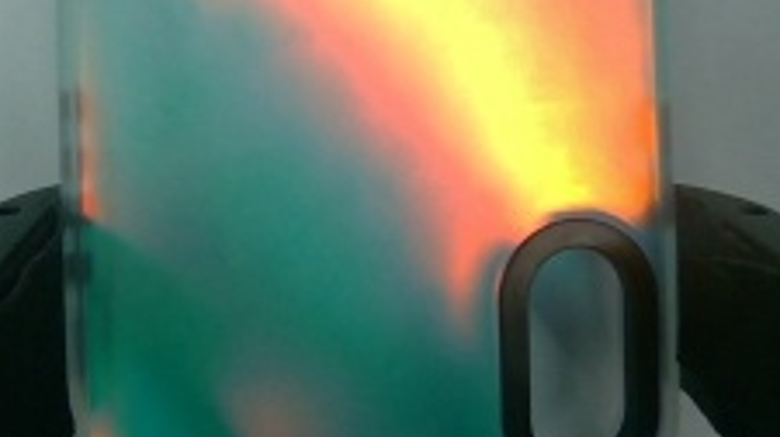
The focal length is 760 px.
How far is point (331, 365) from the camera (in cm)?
7.9
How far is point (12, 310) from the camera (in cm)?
7.0
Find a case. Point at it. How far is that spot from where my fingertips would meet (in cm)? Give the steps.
Where the fingertips would meet: at (359, 224), depth ≈ 11.2 cm
Case: at (369, 241), depth ≈ 8.1 cm
Forward = object depth - fingertip depth = 8.1 - 11.2 = -3.1 cm
Right of the fingertips ≈ -0.1 cm
Down from the fingertips ≈ 0.0 cm
Total distance = √(forward² + right² + down²) = √((-3.1)² + (-0.1)² + 0.0²) = 3.1 cm
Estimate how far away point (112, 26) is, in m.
0.082
